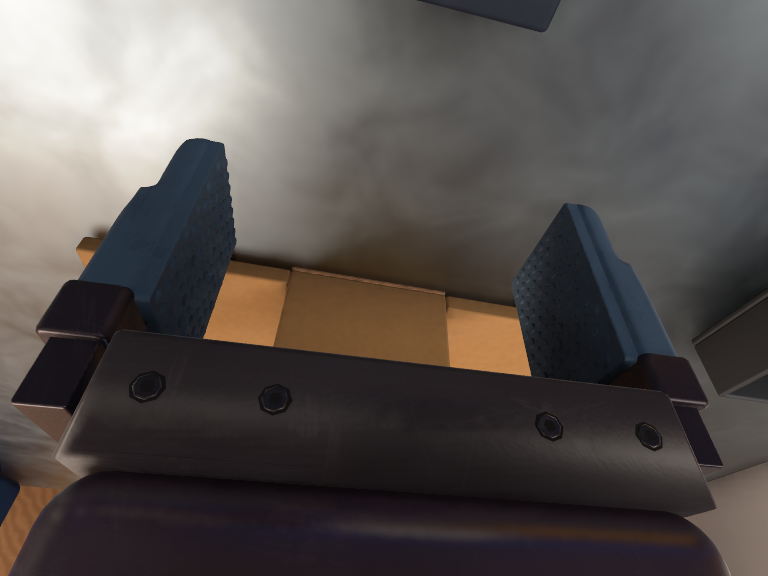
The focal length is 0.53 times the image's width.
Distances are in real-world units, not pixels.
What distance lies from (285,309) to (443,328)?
0.311ft

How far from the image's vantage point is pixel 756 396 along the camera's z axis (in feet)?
0.927

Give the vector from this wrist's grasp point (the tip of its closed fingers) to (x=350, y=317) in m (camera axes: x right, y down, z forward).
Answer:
(-0.022, 0.037, 0.117)

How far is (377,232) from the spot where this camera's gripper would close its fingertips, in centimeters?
11.0

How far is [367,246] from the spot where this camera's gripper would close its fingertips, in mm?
118

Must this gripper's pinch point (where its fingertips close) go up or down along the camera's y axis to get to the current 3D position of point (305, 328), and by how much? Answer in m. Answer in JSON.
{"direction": "down", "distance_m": 0.043}

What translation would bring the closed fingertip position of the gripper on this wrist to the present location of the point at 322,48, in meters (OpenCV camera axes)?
(-0.026, -0.074, 0.035)

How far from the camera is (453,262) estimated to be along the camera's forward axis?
25.5cm

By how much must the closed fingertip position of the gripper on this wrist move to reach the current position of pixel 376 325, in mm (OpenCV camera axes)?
(-6, 42, 118)

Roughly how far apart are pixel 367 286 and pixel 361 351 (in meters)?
0.047

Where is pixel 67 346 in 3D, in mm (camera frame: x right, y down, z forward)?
(-51, 9, 68)

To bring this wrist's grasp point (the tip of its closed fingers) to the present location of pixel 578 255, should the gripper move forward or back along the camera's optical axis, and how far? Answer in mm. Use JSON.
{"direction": "back", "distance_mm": 19}

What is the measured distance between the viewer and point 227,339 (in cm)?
30.5

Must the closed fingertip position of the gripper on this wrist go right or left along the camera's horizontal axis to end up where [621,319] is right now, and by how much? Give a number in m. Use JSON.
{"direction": "right", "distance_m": 0.052}

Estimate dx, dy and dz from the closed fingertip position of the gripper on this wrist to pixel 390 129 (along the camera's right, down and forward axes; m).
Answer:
(0.001, -0.052, 0.060)

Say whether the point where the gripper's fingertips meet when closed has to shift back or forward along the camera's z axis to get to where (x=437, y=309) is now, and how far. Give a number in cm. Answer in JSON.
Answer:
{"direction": "forward", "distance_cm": 13.5}

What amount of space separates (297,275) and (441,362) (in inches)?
3.99

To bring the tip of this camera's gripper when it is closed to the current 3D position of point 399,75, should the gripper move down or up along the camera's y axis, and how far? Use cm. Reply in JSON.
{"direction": "up", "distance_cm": 6.7}

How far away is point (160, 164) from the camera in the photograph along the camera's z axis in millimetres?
209

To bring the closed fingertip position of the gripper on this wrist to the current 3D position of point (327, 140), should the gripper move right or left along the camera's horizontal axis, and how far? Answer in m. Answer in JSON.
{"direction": "left", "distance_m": 0.028}
